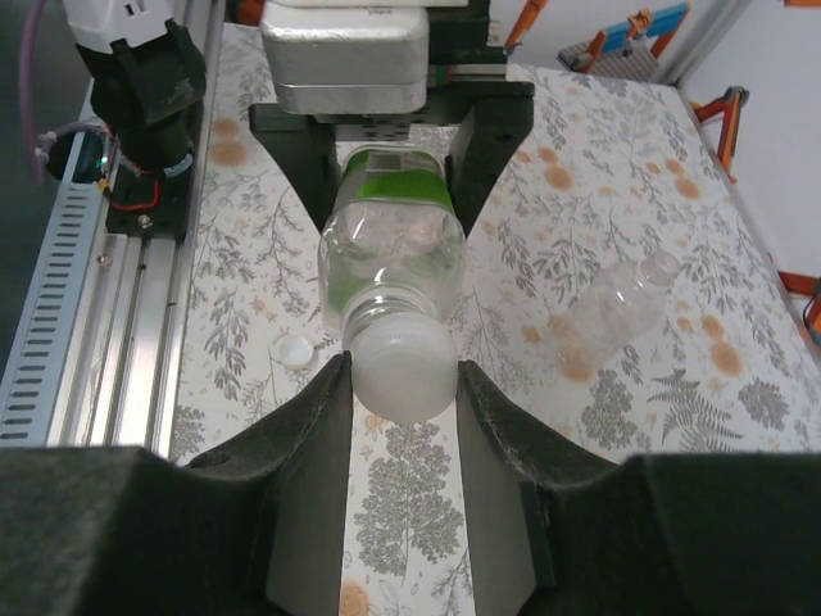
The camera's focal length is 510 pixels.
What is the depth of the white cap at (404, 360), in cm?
16.1
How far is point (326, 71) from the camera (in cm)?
12.8
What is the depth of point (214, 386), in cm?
43.0
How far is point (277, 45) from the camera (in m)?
0.12
